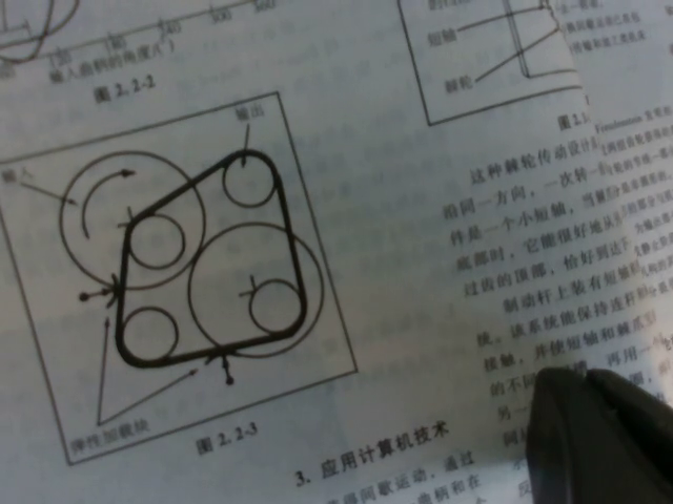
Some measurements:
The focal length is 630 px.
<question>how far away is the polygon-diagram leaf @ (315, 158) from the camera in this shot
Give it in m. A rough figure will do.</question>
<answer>About 0.11 meters.</answer>
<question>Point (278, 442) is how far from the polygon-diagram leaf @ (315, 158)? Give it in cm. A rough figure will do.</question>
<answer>About 5 centimeters.</answer>
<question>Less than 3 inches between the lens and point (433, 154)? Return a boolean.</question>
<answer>False</answer>
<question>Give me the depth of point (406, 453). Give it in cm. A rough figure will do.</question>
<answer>About 11 centimeters.</answer>
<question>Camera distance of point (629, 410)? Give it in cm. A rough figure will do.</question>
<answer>About 9 centimeters.</answer>
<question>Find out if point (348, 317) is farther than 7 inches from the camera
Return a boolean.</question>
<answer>False</answer>
